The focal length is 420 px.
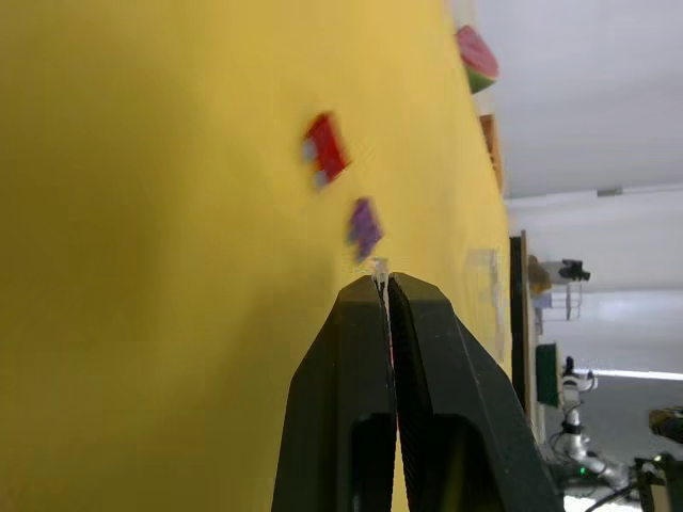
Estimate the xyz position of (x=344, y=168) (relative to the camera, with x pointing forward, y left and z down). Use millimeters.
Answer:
(144, -1, -30)

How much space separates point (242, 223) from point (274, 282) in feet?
0.058

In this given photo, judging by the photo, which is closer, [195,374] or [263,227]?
[195,374]

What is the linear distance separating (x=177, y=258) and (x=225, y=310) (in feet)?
0.052

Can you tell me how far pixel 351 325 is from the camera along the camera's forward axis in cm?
7.2

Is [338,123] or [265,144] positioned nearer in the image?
[265,144]

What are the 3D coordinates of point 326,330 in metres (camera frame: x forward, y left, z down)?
(0.075, 0.003, 0.013)

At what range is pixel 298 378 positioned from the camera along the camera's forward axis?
2.63 inches

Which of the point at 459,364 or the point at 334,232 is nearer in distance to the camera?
the point at 459,364

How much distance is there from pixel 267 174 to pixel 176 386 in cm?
5.6

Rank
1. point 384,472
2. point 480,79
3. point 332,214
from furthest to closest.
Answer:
point 480,79 > point 332,214 > point 384,472

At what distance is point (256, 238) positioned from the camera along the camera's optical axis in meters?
0.101

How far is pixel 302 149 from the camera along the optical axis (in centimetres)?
12.5

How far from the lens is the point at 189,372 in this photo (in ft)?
0.260

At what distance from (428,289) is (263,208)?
1.82 inches

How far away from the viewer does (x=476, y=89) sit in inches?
18.81

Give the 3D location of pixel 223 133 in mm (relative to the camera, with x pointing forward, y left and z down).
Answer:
(94, 27, -27)

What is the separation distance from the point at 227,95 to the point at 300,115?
0.032 meters

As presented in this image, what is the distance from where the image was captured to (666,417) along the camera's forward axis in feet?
1.016

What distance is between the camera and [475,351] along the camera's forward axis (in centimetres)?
6.9

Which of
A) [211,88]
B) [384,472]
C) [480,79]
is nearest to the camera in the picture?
[384,472]

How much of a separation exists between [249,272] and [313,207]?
3.9 cm

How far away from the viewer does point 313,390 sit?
64 millimetres
